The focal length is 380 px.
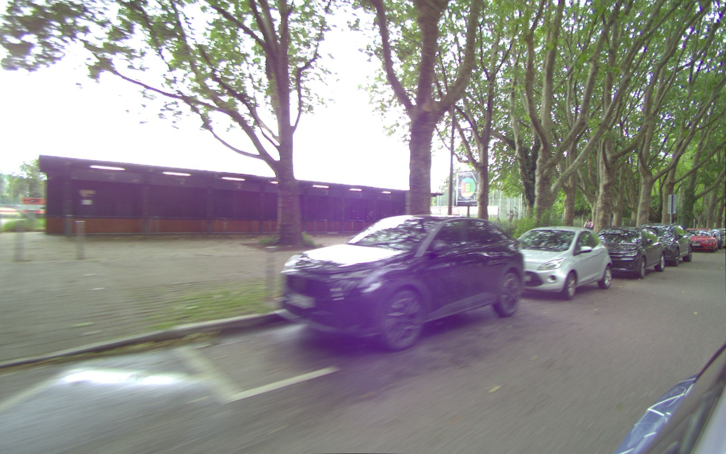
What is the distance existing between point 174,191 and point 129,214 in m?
2.39

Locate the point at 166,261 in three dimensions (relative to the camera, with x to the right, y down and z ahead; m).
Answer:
(-5.05, 0.99, 9.91)

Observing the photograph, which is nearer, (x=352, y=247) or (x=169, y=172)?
(x=352, y=247)

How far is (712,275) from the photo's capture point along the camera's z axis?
37.6 ft

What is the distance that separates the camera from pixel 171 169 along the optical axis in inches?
715

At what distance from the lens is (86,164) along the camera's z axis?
1659 centimetres

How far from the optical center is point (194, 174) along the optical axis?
20.4m

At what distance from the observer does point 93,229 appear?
18.0 m

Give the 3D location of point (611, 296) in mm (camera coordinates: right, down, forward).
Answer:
(5520, 1537, 8191)

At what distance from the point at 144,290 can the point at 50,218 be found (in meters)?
14.4

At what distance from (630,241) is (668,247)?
2825mm

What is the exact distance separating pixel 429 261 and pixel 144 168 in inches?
690

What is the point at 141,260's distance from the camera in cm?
994

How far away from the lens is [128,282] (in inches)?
287

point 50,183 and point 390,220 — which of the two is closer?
point 390,220

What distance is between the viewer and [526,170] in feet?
91.1

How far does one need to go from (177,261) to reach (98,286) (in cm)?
329

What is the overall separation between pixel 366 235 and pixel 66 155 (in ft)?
51.1

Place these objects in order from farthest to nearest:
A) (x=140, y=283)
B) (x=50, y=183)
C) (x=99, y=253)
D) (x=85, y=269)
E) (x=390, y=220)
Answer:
(x=50, y=183), (x=99, y=253), (x=85, y=269), (x=140, y=283), (x=390, y=220)

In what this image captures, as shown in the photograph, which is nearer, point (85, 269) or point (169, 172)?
point (85, 269)

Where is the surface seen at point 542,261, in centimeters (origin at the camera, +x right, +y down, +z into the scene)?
(385, 77, 783)

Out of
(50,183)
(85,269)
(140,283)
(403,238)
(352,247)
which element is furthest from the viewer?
(50,183)

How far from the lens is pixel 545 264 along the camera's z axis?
7.83 m
